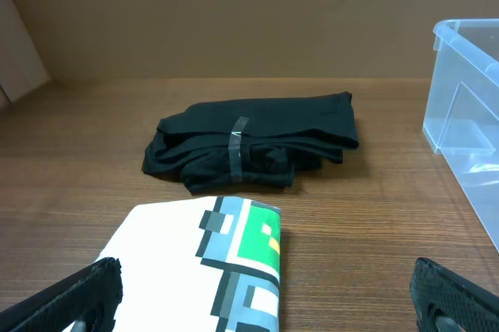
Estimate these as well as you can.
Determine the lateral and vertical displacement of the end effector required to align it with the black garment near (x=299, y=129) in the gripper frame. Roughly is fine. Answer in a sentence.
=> Move 4 cm to the right and 4 cm down.
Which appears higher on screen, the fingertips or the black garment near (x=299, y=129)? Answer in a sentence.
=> In the photo, the black garment near (x=299, y=129) appears higher than the fingertips.
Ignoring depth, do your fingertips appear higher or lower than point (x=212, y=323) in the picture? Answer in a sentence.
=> The fingertips are higher in the picture.
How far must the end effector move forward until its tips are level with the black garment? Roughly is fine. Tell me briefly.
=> 26 cm ahead.
